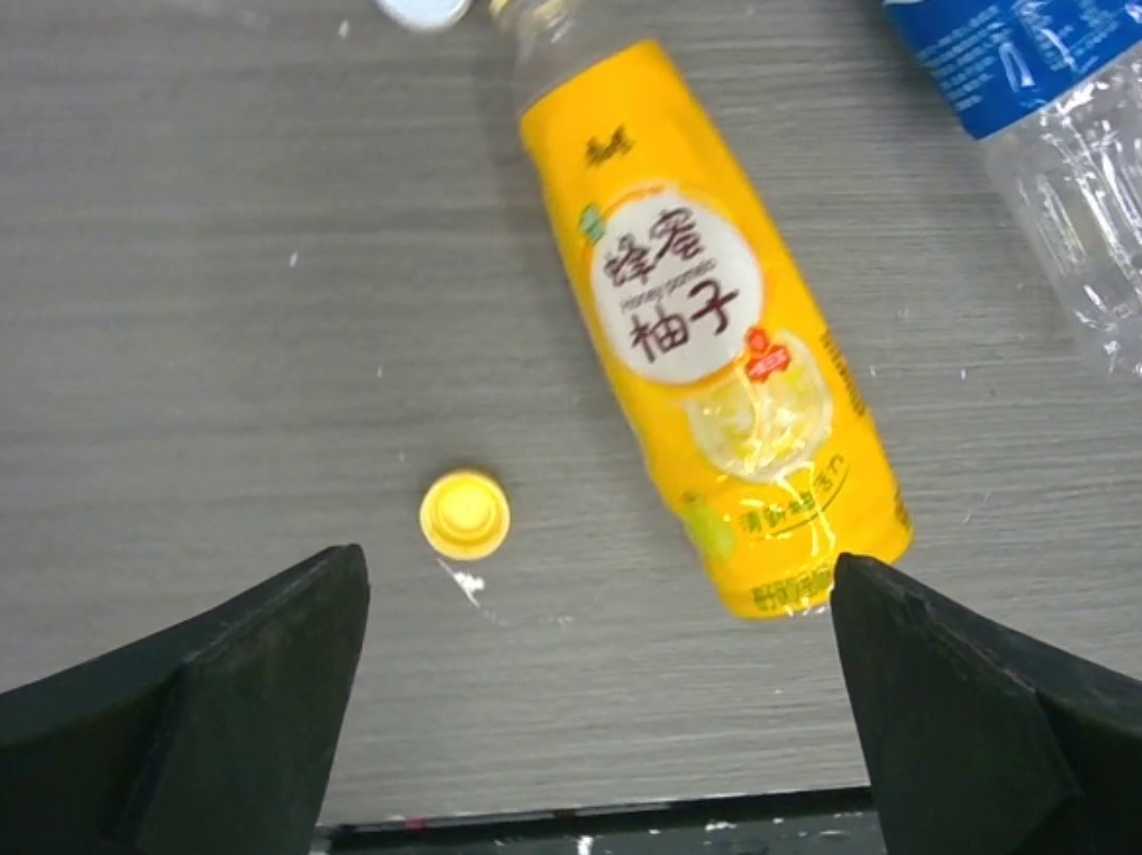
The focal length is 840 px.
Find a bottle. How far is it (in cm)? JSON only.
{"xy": [716, 348], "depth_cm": 23.7}
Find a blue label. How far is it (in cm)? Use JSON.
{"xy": [1007, 53], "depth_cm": 23.0}
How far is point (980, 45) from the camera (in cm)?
23.2
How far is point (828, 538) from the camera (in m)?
0.250
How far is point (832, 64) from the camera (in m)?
0.276
